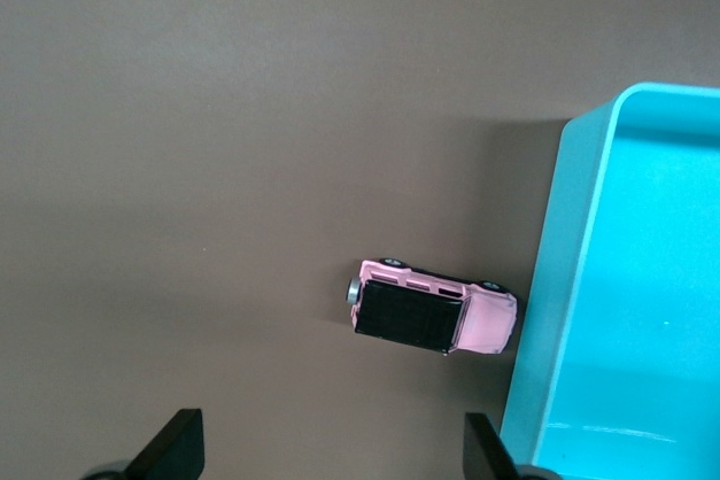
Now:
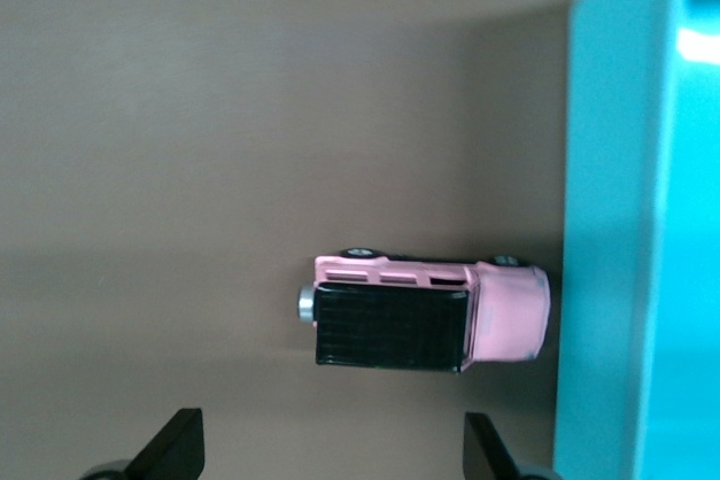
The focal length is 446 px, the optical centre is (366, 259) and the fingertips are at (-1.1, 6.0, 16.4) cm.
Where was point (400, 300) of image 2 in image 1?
[418, 300]
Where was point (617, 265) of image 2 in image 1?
[556, 301]
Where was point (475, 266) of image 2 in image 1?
[470, 286]
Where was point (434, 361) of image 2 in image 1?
[432, 343]
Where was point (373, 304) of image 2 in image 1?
[400, 300]
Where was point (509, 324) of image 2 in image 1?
[485, 328]
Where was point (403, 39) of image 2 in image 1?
[447, 124]
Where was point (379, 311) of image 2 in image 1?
[403, 305]
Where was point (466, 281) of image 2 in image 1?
[462, 295]
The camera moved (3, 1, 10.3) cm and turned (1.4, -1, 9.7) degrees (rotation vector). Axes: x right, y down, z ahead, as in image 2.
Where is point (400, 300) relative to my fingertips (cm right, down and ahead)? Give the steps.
Same point in image 1: (418, 300)
Lens distortion: small
With the camera's turn undone = (418, 300) rotated by (-1.4, 1, -9.7) degrees = (433, 301)
Shift in x = 433 - 400 = 33 px
Pixels from centre = 433 - 366 = 67 px
Depth = (focal length * move right - pixels from centre * move ahead) / shift = (446 * 3 - 67 * 10.3) / 33 = (1338 - 690.1) / 33 = 647.9 / 33 = 19.6 cm
Right of the camera = (x - centre x) * depth / focal length = (400 - 366) * 19.6 / 446 = 1.5 cm
Down from the camera = (y - centre y) * depth / focal length = (300 - 259) * 19.6 / 446 = 1.8 cm
Offset = (right, down, depth) - fingertips = (1.5, 1.8, 19.6) - (-1.1, 6.0, 16.4) = (2.6, -4.2, 3.2) cm
Between the fingers? no
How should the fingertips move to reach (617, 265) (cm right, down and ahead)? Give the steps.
Same point in image 1: (556, 301)
Lens distortion: small
With the camera's turn undone = (556, 301) rotated by (-1.4, 1, -9.7) degrees = (571, 279)
Shift in x = 571 - 617 = -46 px
Pixels from centre = 571 - 366 = 205 px
Depth = (focal length * move right - pixels from centre * move ahead) / shift = (446 * 3 - 205 * 10.3) / (-46) = (1338 - 2111.5) / (-46) = -773.5 / (-46) = 16.8 cm
Right of the camera = (x - centre x) * depth / focal length = (617 - 366) * 16.8 / 446 = 9.5 cm
Down from the camera = (y - centre y) * depth / focal length = (265 - 259) * 16.8 / 446 = 0.2 cm
Offset = (right, down, depth) - fingertips = (9.5, 0.2, 16.8) - (-1.1, 6.0, 16.4) = (10.6, -5.8, 0.4) cm
Between the fingers? no
